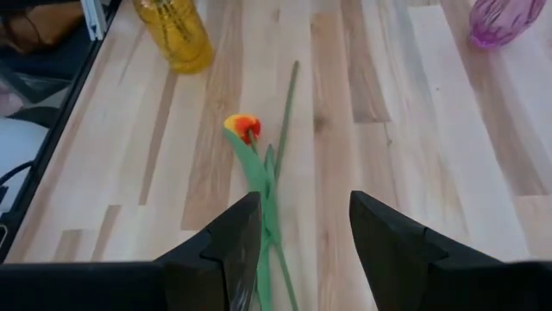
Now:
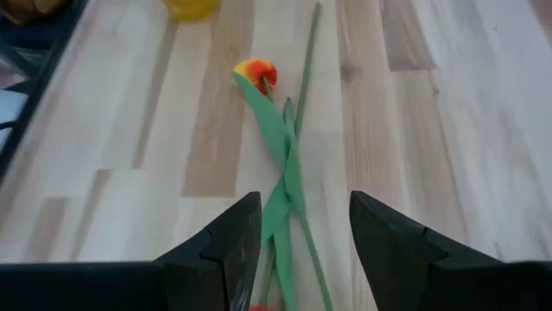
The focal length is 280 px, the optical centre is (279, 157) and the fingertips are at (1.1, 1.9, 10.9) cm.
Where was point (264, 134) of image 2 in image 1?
[248, 179]
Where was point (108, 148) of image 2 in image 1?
[117, 186]
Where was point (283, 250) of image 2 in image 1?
[263, 276]
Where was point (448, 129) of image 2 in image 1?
[397, 174]
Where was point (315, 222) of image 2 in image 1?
[289, 252]
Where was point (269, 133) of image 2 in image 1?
[252, 178]
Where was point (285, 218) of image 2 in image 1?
[265, 249]
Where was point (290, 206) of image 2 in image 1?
[269, 238]
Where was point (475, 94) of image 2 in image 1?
[420, 144]
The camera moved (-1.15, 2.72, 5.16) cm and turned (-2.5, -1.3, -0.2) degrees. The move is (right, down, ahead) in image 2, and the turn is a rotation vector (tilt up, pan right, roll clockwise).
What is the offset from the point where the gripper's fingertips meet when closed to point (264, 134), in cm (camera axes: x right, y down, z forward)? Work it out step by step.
In image 1: (248, 179)
Lens distortion: small
Corrected for the turn = (248, 179) rotated by (2.5, 1.3, 0.2) degrees = (254, 167)
Parallax in y = 167 - 134 = 33 px
Pixels from centre = 167 - 157 = 10 px
Depth = (focal length × move down - pixels from centre × move ahead) / parallax = (280 × 2.72 - 10 × 5.16) / 33 = (761.6 - 51.6) / 33 = 710 / 33 = 21.5 cm
Right of the camera = (x - centre x) × depth / focal length = (264 - 279) × 21.5 / 280 = -1.2 cm
Down from the camera = (y - centre y) × depth / focal length = (134 - 157) × 21.5 / 280 = -1.8 cm
From the fingertips = (right, down, depth) - fingertips = (-1.2, -1.8, 21.5) - (1.1, 1.9, 10.9) = (-2.3, -3.7, 10.6) cm
If I closed now, would that point be between the fingertips? no
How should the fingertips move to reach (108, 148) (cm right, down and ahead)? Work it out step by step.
In image 1: (117, 186)
Lens distortion: small
Corrected for the turn = (117, 186) rotated by (2.5, 1.3, 0.2) degrees = (126, 173)
Parallax in y = 173 - 148 = 25 px
Pixels from centre = 173 - 157 = 16 px
Depth = (focal length × move down - pixels from centre × move ahead) / parallax = (280 × 2.72 - 16 × 5.16) / 25 = (761.6 - 82.56) / 25 = 679.04 / 25 = 27.2 cm
Right of the camera ≈ -16.9 cm
Down from the camera ≈ -0.9 cm
From the fingertips = (right, down, depth) - fingertips = (-16.9, -0.9, 27.2) - (1.1, 1.9, 10.9) = (-18.0, -2.8, 16.3) cm
If I closed now, would that point be between the fingertips? no
